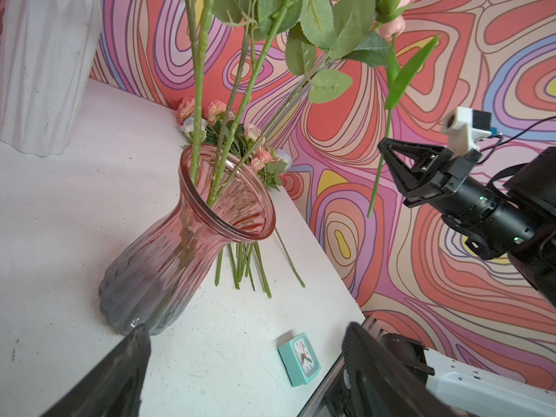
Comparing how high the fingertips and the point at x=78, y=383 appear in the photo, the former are higher.
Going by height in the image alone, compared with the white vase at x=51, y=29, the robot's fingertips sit lower.
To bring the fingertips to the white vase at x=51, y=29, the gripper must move 7.8 in to the left, 5.2 in up and 9.1 in forward.
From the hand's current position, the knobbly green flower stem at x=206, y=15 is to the left.
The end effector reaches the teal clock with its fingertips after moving 3.5 in to the right, 11.9 in down and 7.3 in forward.
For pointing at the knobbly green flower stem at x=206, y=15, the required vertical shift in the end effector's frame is up.
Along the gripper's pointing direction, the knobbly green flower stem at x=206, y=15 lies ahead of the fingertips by 3.8 in.
